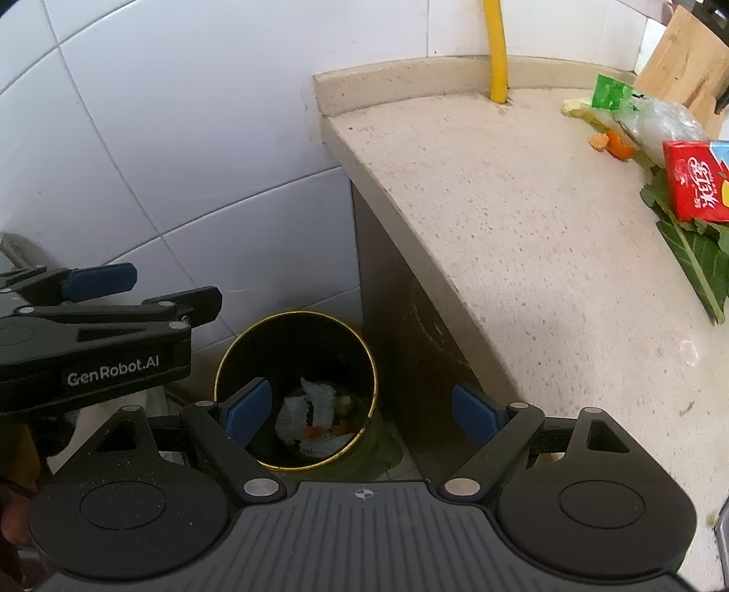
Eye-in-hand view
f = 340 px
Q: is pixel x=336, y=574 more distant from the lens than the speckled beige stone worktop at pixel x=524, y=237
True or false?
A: False.
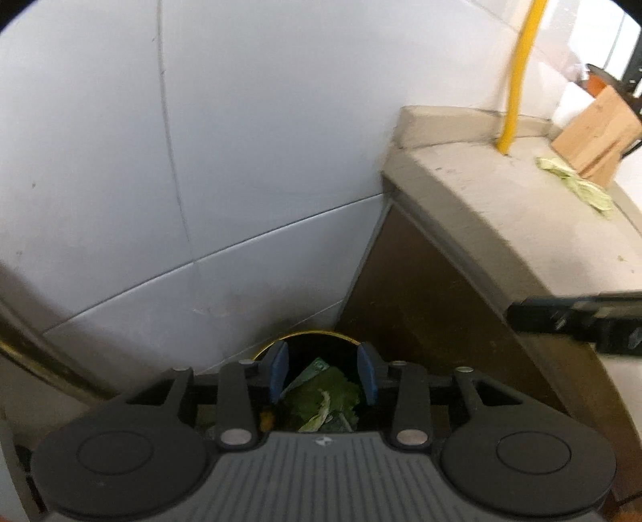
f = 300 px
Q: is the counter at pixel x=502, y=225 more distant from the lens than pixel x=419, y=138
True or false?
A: False.
